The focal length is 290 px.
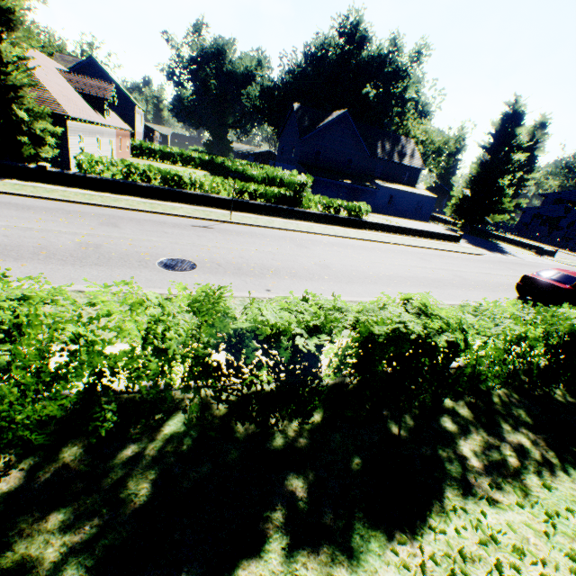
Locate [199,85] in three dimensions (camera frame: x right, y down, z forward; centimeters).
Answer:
(-2203, -5021, 7156)

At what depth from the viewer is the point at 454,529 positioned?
3.32 metres

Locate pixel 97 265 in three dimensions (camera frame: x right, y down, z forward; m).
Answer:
(-5.10, -0.61, 7.71)

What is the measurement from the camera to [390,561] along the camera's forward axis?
2.92 m

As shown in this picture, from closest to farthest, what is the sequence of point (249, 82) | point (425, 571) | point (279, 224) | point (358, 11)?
point (425, 571) < point (279, 224) < point (358, 11) < point (249, 82)

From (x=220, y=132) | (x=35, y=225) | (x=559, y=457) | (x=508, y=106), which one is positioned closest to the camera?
(x=559, y=457)

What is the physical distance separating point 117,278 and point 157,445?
16.7 feet

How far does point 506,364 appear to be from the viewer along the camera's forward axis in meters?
4.95

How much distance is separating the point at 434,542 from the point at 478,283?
13.8 metres

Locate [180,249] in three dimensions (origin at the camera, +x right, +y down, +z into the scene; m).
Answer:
(-3.76, -1.34, 10.08)

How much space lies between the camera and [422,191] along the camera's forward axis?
139ft

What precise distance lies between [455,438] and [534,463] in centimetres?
118

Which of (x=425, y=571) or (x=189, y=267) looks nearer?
(x=425, y=571)

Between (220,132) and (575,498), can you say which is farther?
(220,132)

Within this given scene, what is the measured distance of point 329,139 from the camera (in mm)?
38125

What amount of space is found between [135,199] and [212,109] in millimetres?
71661

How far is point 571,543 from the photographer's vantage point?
11.4 feet

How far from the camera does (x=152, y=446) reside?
3.51m

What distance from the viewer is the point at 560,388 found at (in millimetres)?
6684

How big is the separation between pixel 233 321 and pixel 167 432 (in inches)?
75.6

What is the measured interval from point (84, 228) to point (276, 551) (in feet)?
36.7

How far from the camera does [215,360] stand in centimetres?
330

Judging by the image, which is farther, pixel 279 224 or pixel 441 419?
pixel 279 224
